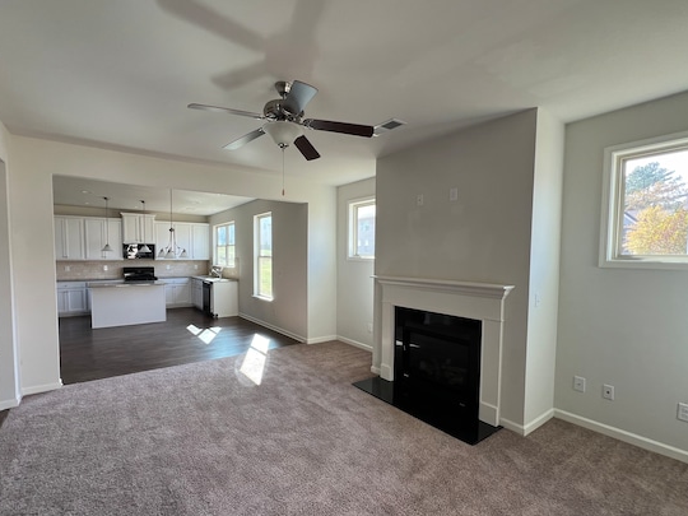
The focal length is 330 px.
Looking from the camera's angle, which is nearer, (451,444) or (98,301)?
(451,444)

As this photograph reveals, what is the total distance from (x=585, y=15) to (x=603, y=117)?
1466mm

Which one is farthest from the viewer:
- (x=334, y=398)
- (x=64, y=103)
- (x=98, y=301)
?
(x=98, y=301)

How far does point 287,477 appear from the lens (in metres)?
2.10

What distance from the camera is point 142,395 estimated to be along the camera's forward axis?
327cm

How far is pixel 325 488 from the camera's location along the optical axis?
6.58ft

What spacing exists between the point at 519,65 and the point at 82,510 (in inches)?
145

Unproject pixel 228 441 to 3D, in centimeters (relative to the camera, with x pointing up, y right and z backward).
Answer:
(-145, -91, -249)

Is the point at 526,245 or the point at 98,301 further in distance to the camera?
the point at 98,301

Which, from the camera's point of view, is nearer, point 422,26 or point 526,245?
point 422,26

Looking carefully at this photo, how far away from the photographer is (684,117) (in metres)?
2.53

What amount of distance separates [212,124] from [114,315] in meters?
5.38

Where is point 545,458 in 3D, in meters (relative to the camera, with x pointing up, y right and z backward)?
(-1.47, 1.46, -2.43)

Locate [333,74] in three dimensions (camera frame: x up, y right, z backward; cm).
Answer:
(119, -8, -224)

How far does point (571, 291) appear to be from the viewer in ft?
9.92

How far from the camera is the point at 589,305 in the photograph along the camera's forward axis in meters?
2.92

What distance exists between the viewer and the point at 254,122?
2.99 meters

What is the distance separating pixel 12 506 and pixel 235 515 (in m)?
1.29

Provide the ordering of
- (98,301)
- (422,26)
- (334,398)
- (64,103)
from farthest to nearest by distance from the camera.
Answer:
(98,301) → (334,398) → (64,103) → (422,26)

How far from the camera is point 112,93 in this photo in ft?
7.93

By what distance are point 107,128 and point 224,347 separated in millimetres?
3344

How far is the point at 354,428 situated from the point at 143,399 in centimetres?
216

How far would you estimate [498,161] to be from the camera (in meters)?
2.96
